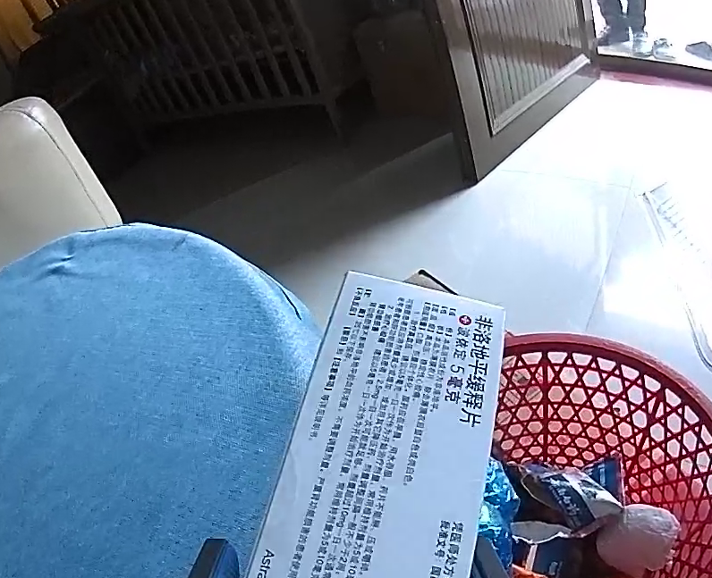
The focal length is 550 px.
whether the surface at column 497, row 173 is farther from the viewer than the surface at column 439, row 575
Reply YES or NO.
=> YES.
What's the distance from my viewpoint to the surface at column 351, row 71, in meters?
=> Roughly 1.93 metres from the viewpoint.
Would you say the surface at column 384, row 47 sits under 3.5 metres away from the camera? Reply YES or NO.
=> YES.
please estimate depth for the surface at column 276, row 204
Report lengths in meters.
=> Its depth is about 1.78 metres.
depth from camera for the surface at column 344, row 382
Report lengths in meters.
=> Close to 0.13 metres.
What's the z-distance of the surface at column 503, row 167 from the camera, in meters?
=> About 1.59 metres.
